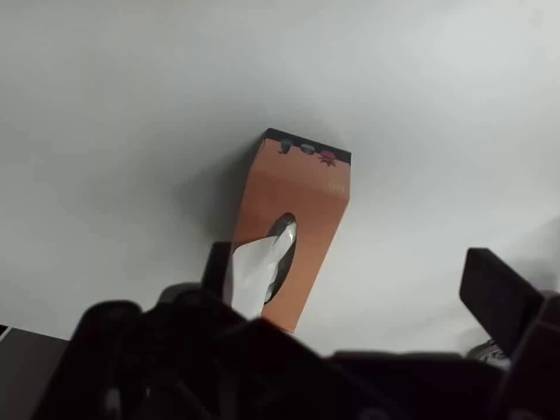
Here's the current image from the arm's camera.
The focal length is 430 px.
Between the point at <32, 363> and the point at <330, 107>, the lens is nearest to the point at <330, 107>.
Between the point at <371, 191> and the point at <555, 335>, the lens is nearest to the point at <555, 335>.
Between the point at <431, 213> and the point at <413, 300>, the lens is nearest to the point at <431, 213>.
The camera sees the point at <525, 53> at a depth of 48.0 centimetres.
